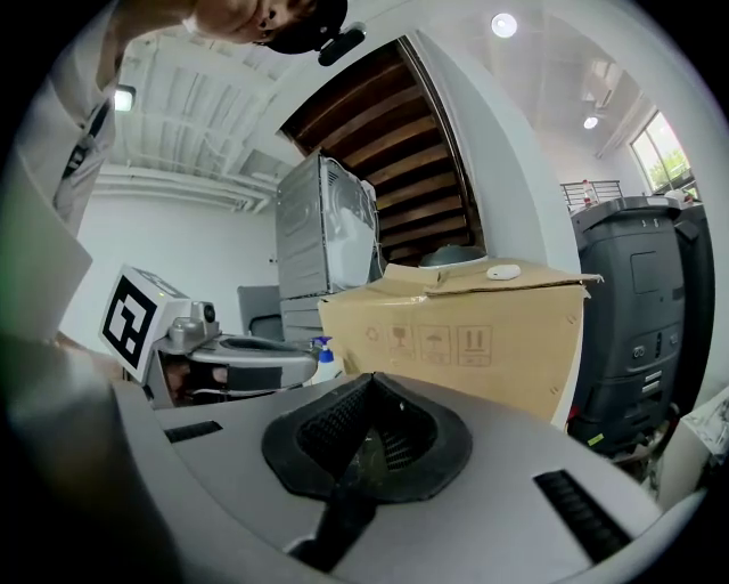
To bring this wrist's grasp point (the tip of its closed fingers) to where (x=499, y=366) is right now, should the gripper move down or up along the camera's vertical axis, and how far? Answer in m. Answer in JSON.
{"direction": "down", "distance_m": 0.061}

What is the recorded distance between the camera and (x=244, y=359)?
10.2cm

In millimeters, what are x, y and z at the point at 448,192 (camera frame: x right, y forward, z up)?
(819, 1562, 1019)

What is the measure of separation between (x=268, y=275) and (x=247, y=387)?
2.690 m

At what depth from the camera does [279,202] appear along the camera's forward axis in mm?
1016

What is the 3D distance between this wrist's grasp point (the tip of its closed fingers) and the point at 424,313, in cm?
17.6

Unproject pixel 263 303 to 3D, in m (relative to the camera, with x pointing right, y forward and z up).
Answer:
(-1.403, 2.065, -0.185)

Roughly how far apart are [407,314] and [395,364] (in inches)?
4.21

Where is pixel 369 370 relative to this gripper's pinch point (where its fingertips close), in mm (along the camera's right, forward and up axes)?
(7, 241, -118)

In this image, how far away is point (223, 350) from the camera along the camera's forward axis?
0.340 feet

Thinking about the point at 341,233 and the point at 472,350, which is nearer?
the point at 472,350

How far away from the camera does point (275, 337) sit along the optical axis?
6.935 ft

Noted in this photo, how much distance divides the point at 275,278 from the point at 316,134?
2001 millimetres

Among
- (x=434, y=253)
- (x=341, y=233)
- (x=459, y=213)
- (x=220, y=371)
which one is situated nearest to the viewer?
(x=220, y=371)

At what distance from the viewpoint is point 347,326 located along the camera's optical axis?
36.1 centimetres

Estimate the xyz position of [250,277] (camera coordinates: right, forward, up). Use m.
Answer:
(-1.681, 2.132, 0.172)

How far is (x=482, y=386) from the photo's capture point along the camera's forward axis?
0.737 feet

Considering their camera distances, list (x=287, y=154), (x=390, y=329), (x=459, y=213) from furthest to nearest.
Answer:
(x=459, y=213) → (x=287, y=154) → (x=390, y=329)

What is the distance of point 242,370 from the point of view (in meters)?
0.100

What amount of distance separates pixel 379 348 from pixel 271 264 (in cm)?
264.2

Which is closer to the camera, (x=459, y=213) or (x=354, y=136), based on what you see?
(x=354, y=136)

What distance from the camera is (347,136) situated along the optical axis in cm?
121.7

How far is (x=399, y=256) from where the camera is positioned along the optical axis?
2525mm

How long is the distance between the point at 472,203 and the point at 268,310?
2.988 m

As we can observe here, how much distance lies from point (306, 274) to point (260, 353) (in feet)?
2.616

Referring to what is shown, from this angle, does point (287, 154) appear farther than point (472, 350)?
Yes

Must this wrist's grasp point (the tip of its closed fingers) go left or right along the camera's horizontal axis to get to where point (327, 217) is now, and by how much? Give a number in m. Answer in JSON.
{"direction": "left", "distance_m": 0.207}
